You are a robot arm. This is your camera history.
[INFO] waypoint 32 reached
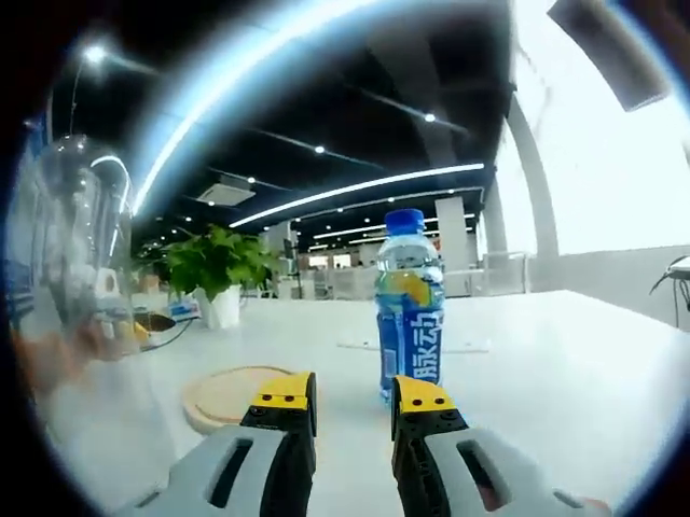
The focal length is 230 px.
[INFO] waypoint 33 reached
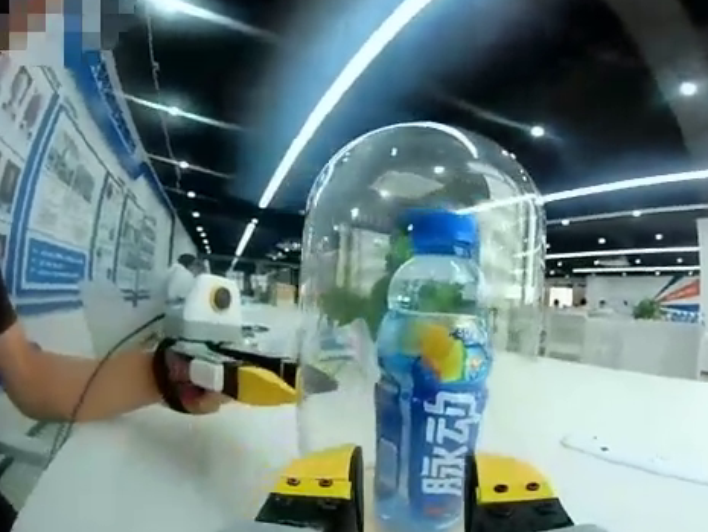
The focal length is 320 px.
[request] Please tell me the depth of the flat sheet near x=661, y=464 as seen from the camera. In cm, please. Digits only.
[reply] 17.8
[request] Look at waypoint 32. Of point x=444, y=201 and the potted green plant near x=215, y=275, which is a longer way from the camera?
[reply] point x=444, y=201
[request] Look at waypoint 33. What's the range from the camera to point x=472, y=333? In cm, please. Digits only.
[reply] 15.6
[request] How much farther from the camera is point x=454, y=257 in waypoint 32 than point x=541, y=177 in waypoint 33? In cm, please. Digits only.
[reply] 132.3
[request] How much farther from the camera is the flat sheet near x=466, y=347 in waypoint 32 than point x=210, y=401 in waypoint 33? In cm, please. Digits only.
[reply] 9.6
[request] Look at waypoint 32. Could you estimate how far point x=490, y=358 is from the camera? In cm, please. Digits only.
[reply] 29.2
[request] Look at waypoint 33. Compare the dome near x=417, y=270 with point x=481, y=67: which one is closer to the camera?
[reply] dome near x=417, y=270
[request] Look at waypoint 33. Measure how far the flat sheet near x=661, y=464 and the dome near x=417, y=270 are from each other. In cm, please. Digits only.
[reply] 36.5
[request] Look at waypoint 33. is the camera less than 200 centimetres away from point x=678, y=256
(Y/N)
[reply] N
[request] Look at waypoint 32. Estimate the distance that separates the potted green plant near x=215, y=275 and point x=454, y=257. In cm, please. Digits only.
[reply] 491.2
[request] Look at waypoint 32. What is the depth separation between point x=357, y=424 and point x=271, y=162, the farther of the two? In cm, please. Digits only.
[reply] 301.8
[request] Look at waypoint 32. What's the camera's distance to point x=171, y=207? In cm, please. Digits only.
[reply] 371.4
